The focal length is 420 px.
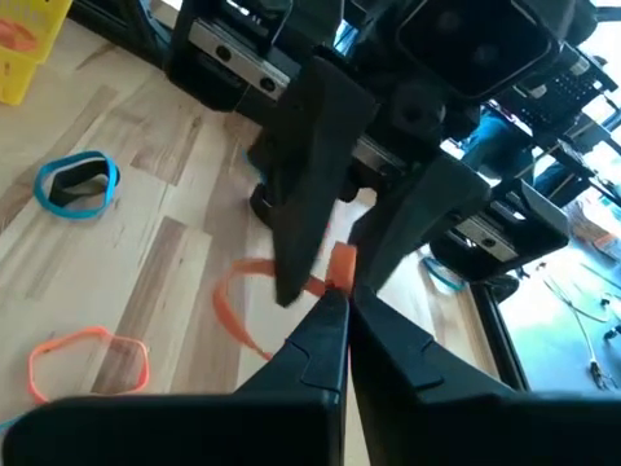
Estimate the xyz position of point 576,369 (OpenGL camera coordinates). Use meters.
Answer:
(1.587, -0.815, -2.480)

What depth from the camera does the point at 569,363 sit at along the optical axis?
2.476 m

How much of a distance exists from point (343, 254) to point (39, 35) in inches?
16.74

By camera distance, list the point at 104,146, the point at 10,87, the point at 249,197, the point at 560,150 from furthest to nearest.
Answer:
the point at 560,150 → the point at 249,197 → the point at 104,146 → the point at 10,87

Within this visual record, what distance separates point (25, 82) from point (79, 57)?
12.7 cm

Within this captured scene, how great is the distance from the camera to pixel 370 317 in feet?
0.272

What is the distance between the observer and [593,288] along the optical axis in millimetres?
3597

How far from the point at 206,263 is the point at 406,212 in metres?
0.233

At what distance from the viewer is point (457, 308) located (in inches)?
20.61

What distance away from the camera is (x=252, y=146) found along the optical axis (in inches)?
6.93

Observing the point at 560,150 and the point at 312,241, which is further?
the point at 560,150

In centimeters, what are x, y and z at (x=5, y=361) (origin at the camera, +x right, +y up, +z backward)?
(-16.5, -7.0, -22.6)

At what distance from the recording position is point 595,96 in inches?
79.18

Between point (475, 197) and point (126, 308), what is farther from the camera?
point (126, 308)

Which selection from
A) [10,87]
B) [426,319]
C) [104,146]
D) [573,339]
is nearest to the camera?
[10,87]

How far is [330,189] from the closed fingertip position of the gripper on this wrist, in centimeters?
4.4

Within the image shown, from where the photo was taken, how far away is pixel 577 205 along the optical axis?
404.0 cm

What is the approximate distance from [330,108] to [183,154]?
307 mm

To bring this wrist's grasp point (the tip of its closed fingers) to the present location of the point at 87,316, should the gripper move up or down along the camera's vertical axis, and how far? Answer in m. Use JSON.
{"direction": "down", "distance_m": 0.035}

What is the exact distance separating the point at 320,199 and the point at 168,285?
214 millimetres

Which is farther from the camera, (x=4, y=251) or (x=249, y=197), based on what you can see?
(x=249, y=197)

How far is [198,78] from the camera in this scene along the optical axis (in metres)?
0.181

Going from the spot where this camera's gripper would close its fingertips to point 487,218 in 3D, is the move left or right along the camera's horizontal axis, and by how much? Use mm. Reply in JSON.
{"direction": "right", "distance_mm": 69}

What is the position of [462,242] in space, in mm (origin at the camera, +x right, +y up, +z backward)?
(77, -5, -213)

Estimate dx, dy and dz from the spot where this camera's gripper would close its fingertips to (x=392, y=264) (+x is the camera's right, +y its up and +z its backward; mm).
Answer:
(17, 8, -33)

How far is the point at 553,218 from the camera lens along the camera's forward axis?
176 millimetres

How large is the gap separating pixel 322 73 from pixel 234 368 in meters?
0.226
